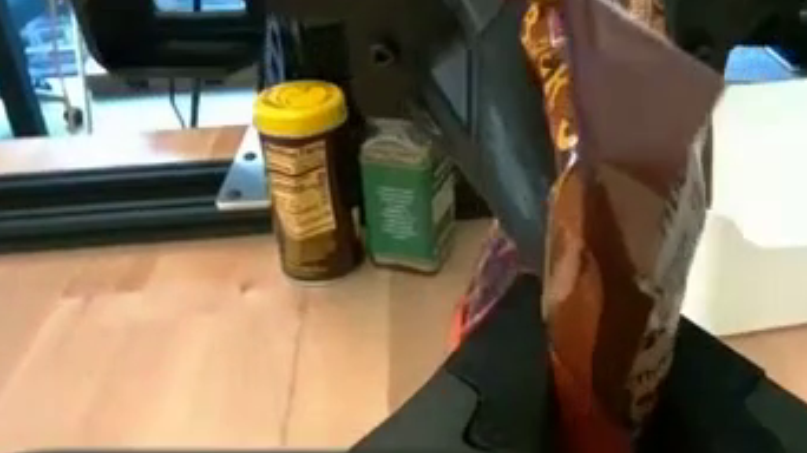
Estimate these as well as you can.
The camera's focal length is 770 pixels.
From the camera's view, which side of the yellow-capped spice jar at (298, 109) faces away from the packet at (628, 90), right or left, so a sideways reach there won't hit the packet at (628, 90)?
Answer:
Left.
If a depth image from this camera shows near things brighter, would the yellow-capped spice jar at (298, 109) appear brighter than the packet at (628, 90)?
Answer:
No.
Which of the packet at (628, 90) or the yellow-capped spice jar at (298, 109) could the wrist camera touch with a longer straight move?
Answer:
The yellow-capped spice jar.
If a scanner bar swept this photo starting at its right side, which would it pass over sooner, the packet at (628, 90) or the yellow-capped spice jar at (298, 109)?
Answer:
The packet.
